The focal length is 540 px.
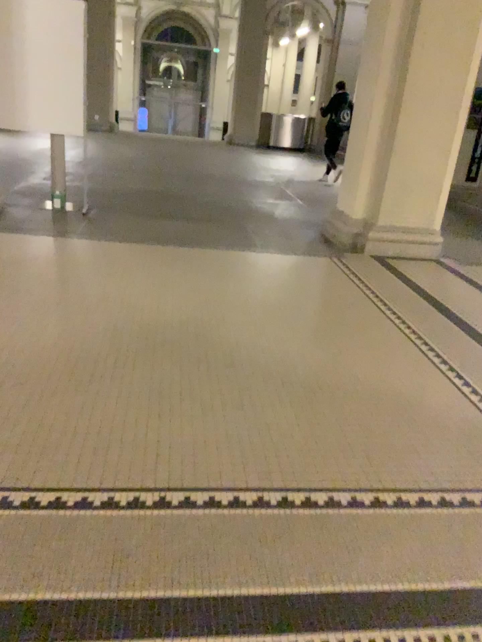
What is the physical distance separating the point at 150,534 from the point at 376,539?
69 cm

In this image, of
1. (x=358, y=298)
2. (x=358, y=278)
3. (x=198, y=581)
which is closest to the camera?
(x=198, y=581)

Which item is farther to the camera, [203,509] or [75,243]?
[75,243]

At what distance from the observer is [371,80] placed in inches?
191

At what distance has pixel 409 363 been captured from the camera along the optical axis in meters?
2.88

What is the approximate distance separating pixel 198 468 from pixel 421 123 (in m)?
4.05

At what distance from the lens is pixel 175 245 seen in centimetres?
456

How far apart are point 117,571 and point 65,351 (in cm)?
137

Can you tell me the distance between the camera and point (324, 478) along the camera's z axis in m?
1.90

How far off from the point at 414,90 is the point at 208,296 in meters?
2.75

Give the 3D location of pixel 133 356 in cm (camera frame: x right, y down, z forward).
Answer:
(-52, 21, 263)

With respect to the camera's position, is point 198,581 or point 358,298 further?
point 358,298

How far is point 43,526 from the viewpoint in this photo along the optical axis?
1.57 metres

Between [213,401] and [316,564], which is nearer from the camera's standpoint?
[316,564]

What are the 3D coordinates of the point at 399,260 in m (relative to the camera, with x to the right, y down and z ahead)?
(1.47, -0.49, 4.97)

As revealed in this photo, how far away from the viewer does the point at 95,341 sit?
273 centimetres

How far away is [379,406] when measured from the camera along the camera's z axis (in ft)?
7.95

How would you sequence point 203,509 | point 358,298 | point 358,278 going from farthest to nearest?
point 358,278
point 358,298
point 203,509

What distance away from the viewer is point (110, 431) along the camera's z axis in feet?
6.68

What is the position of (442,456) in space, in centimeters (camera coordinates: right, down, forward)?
(79, 56, 210)

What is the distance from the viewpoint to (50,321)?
2.90 m

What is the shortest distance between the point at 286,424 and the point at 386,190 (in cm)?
338

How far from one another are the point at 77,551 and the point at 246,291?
2391mm
